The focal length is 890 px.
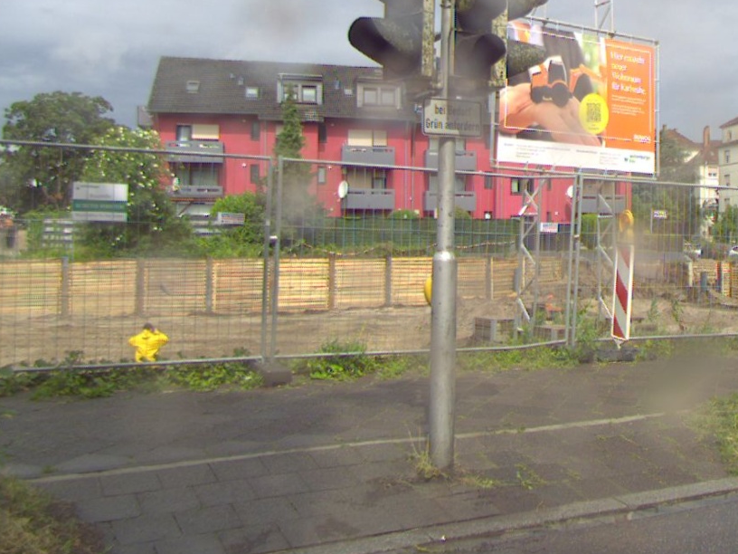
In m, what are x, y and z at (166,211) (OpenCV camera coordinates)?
(-9.31, -3.02, 43.36)

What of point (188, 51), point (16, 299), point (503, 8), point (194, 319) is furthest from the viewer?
point (188, 51)

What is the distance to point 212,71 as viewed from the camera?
6308 cm

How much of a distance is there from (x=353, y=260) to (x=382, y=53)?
40.4 metres

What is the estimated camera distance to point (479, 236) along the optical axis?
5062cm

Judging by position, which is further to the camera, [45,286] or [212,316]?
[45,286]

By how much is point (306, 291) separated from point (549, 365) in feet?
116

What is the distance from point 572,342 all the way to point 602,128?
4.60m

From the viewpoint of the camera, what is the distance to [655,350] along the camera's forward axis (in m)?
9.80

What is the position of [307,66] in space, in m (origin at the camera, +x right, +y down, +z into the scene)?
(-4.04, -13.69, 60.70)

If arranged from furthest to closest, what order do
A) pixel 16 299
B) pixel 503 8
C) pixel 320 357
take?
1. pixel 16 299
2. pixel 320 357
3. pixel 503 8

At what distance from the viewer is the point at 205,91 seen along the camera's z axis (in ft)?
199

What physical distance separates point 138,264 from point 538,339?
34226 mm

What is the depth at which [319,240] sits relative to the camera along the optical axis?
47068 mm

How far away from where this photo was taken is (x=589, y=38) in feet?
41.8

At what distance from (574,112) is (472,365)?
5.28 meters

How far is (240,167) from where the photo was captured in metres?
60.8

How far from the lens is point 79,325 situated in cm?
3305

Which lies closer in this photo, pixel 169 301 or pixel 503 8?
pixel 503 8

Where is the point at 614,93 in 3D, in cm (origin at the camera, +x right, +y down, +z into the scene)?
(370, -265, 1296)

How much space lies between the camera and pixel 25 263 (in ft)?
132

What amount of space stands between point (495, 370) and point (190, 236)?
1544 inches
